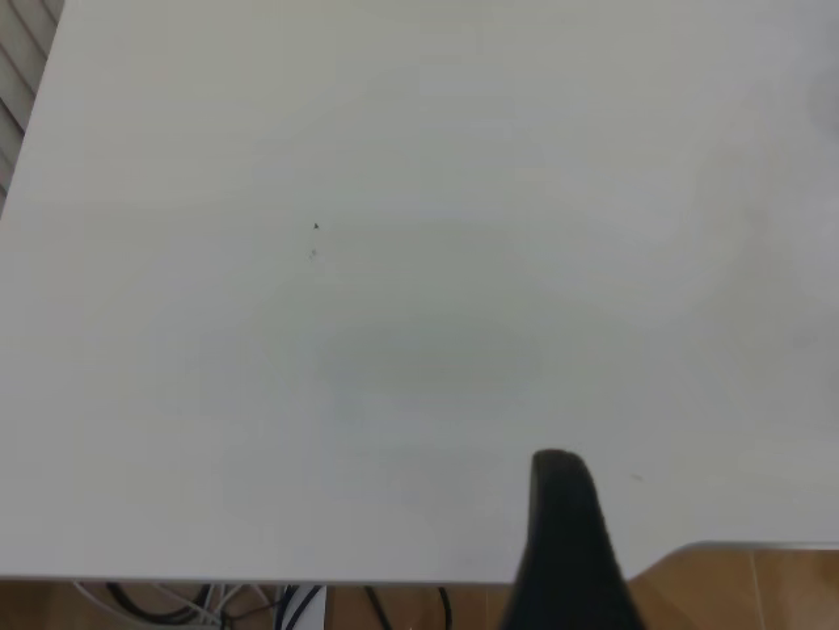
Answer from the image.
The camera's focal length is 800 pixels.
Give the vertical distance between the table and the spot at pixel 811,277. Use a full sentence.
The spot at pixel 811,277 is 0.0 centimeters above the table.
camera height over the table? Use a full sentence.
The lens's height over the table is 47.5 centimeters.
